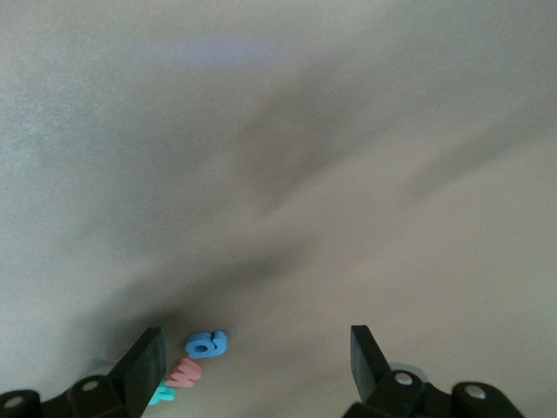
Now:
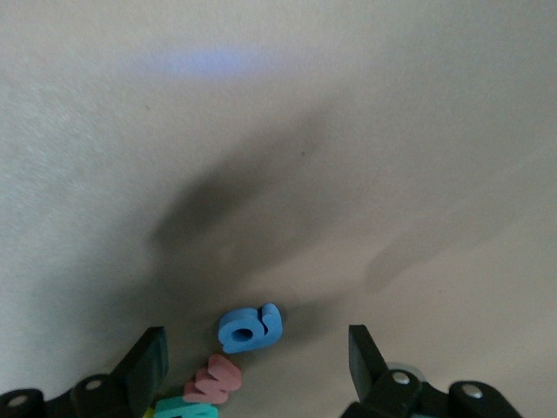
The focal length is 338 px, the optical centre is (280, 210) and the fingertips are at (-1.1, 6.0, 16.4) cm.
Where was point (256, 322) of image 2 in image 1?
[210, 342]
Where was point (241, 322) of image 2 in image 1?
[200, 341]
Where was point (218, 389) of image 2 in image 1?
[186, 378]
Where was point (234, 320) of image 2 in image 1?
[196, 339]
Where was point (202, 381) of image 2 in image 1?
[175, 374]
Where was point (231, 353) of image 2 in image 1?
[194, 358]
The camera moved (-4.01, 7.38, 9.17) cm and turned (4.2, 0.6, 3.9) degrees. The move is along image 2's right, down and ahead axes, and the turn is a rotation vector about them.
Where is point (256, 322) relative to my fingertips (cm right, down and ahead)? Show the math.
In image 1: (210, 342)
Lens distortion: small
Without the rotation = (210, 342) rotated by (-4.2, -0.6, -3.9) degrees = (214, 377)
Parallax in y = 377 - 322 = 55 px
Pixels from centre = 377 - 210 = 167 px
Depth = (focal length × move down - pixels from centre × move ahead) / parallax = (338 × 7.38 - 167 × 9.17) / 55 = (2494.44 - 1531.39) / 55 = 963.05 / 55 = 17.5 cm
Right of the camera = (x - centre x) × depth / focal length = (256 - 280) × 17.5 / 338 = -1.2 cm
Down from the camera = (y - centre y) × depth / focal length = (322 - 210) × 17.5 / 338 = 5.8 cm
From the fingertips = (right, down, depth) - fingertips = (-1.2, 5.8, 17.5) - (-1.1, 6.0, 16.4) = (-0.1, -0.2, 1.1) cm
Between the fingers? maybe
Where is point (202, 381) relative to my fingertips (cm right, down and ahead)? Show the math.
In image 1: (175, 374)
Lens distortion: small
Without the rotation = (175, 374) rotated by (-4.2, -0.6, -3.9) degrees = (180, 414)
Parallax in y = 414 - 381 = 33 px
Pixels from centre = 414 - 210 = 204 px
Depth = (focal length × move down - pixels from centre × move ahead) / parallax = (338 × 7.38 - 204 × 9.17) / 33 = (2494.44 - 1870.68) / 33 = 623.76 / 33 = 18.9 cm
Right of the camera = (x - centre x) × depth / focal length = (202 - 280) × 18.9 / 338 = -4.4 cm
Down from the camera = (y - centre y) × depth / focal length = (381 - 210) × 18.9 / 338 = 9.6 cm
From the fingertips = (right, down, depth) - fingertips = (-4.4, 9.6, 18.9) - (-1.1, 6.0, 16.4) = (-3.3, 3.6, 2.5) cm
Between the fingers? no
